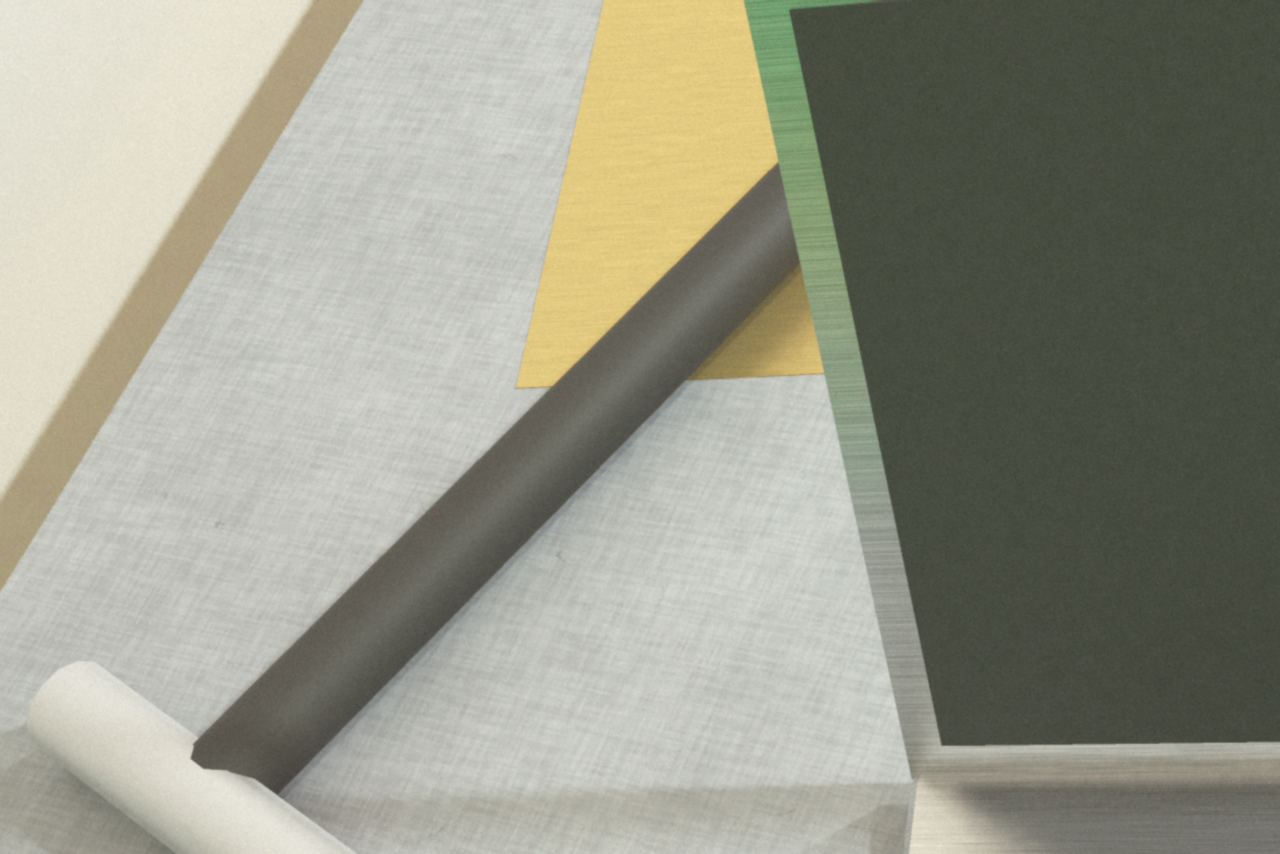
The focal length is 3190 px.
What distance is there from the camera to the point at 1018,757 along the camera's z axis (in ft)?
2.46

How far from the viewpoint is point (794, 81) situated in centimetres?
65.1

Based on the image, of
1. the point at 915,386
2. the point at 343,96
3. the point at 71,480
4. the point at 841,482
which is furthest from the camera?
the point at 343,96

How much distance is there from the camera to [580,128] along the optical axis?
0.95m

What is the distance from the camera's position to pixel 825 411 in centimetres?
85.5

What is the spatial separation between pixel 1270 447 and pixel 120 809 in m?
0.31

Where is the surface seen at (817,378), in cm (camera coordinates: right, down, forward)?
(4.8, -1.3, 86.4)

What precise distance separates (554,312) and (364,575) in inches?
4.48

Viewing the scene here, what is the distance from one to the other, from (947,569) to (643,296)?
17.5 cm

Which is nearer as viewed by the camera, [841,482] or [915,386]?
[915,386]

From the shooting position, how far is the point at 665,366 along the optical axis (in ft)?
2.81

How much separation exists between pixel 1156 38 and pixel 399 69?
1.322 feet

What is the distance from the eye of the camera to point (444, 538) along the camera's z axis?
0.83 metres

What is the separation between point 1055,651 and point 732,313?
175 mm

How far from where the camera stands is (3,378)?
98.5 cm

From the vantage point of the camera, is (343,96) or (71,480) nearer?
(71,480)

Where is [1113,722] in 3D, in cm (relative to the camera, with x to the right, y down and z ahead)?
(10.9, 6.8, 73.7)

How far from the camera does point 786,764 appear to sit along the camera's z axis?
78.6cm

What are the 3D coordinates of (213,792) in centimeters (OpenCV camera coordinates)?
(-10.6, 9.1, 79.3)

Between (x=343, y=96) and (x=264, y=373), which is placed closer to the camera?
(x=264, y=373)

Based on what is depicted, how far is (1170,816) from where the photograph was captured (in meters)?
0.73

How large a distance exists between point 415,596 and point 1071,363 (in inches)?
8.47

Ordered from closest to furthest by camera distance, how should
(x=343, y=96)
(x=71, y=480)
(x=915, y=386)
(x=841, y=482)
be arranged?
1. (x=915, y=386)
2. (x=841, y=482)
3. (x=71, y=480)
4. (x=343, y=96)
